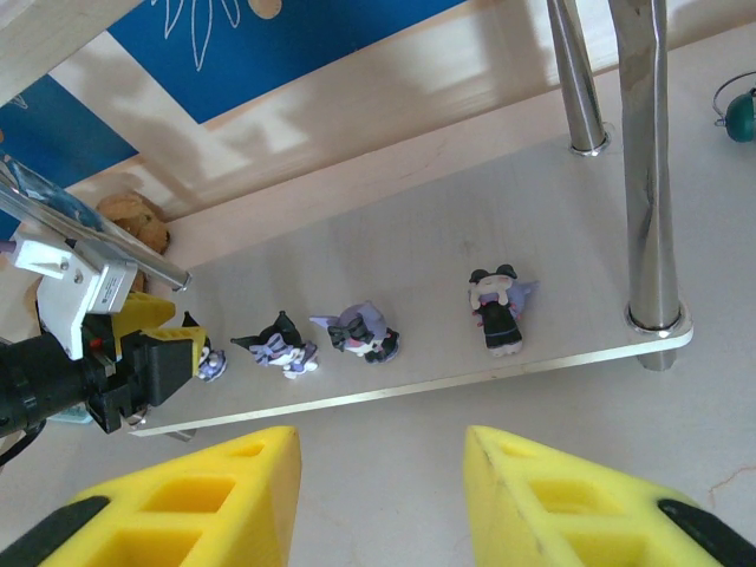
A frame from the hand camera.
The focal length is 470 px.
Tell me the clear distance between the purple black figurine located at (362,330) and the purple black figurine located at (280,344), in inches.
1.2
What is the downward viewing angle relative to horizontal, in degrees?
46
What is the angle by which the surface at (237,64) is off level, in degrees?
89
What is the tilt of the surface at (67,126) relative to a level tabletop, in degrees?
90
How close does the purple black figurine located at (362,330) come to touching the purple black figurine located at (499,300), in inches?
2.4
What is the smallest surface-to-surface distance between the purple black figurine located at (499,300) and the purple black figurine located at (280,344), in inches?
5.5
